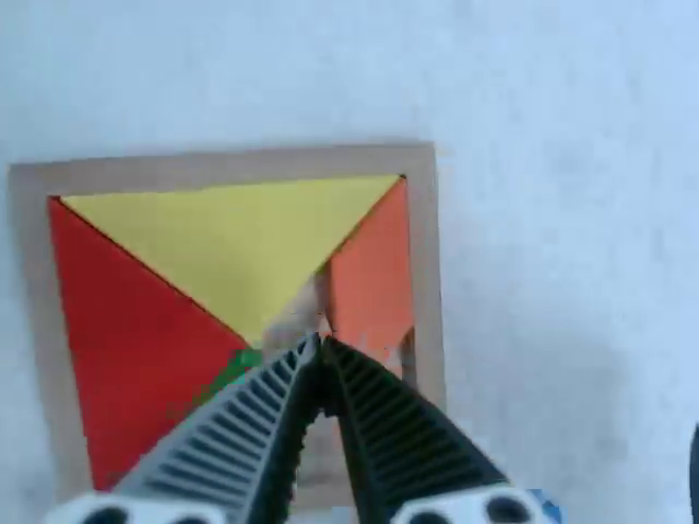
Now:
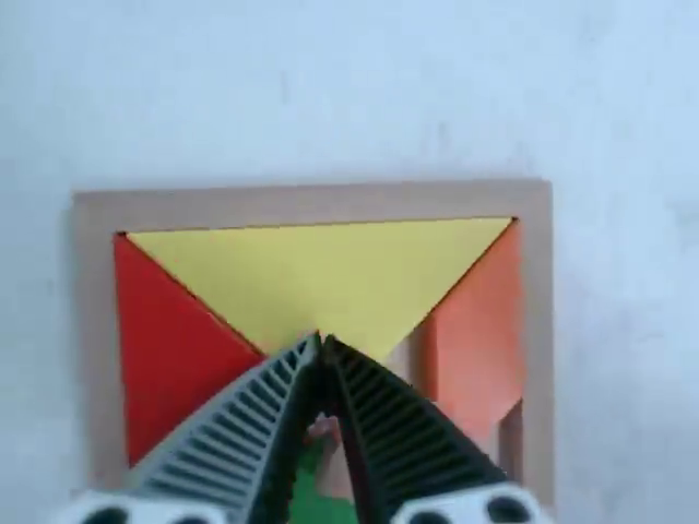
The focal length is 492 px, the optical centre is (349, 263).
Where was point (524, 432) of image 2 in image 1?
[417, 352]
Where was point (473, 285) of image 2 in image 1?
[369, 232]
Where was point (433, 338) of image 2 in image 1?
[336, 278]
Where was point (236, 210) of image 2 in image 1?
[157, 174]
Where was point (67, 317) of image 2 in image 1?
[14, 274]
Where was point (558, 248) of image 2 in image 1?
[445, 199]
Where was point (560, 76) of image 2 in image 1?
[442, 49]
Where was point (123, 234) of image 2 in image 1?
[57, 198]
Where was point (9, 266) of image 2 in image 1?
out of view
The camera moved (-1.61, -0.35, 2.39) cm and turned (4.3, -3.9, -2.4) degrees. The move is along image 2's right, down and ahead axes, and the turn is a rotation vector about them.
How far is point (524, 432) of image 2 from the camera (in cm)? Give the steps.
Same point in image 1: (417, 352)
Lens distortion: small
With the camera's turn undone = (417, 352) rotated by (-4.3, 3.9, 2.4) degrees = (448, 396)
Disparity in x = 448 - 524 = -76 px
Pixels from centre = 448 - 349 = 99 px
Depth = (focal length · move right - pixels from centre · move ahead) / disparity = (492 · (-1.61) - 99 · 2.39) / (-76) = (-792.12 - 236.61) / (-76) = -1028.73 / (-76) = 13.5 cm
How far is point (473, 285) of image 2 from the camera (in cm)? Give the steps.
Same point in image 1: (369, 232)
Lens distortion: small
With the camera's turn undone = (369, 232) rotated by (-4.3, 3.9, 2.4) degrees = (403, 270)
Disparity in x = 403 - 473 = -70 px
Pixels from centre = 403 - 349 = 54 px
Depth = (focal length · move right - pixels from centre · move ahead) / disparity = (492 · (-1.61) - 54 · 2.39) / (-70) = (-792.12 - 129.06) / (-70) = -921.18 / (-70) = 13.2 cm
